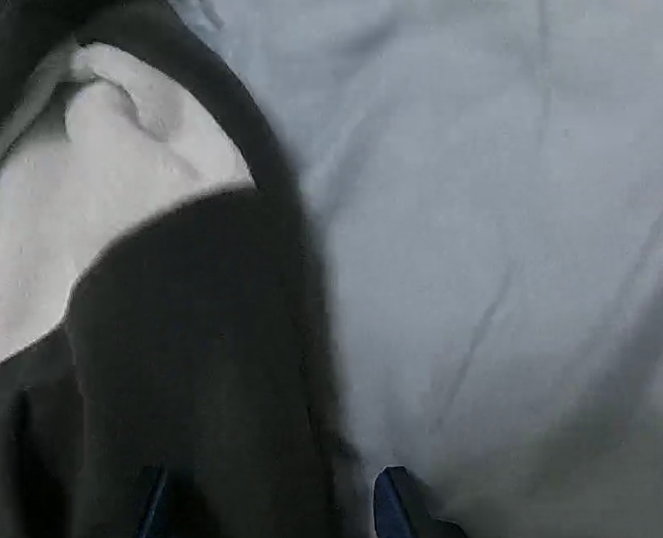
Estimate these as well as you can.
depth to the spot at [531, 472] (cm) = 9
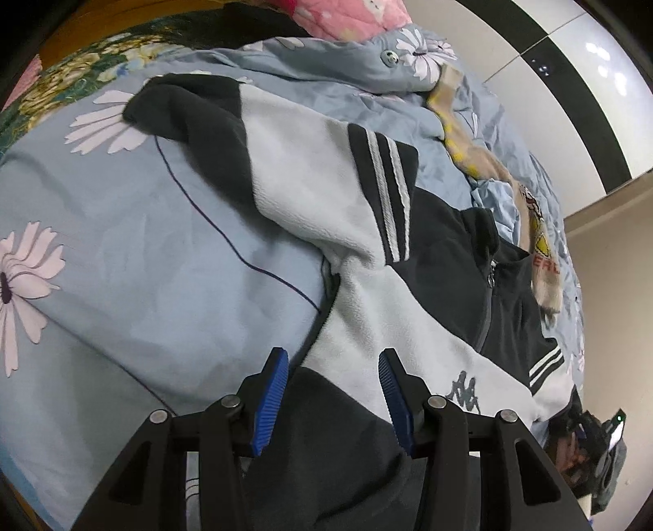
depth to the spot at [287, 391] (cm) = 16
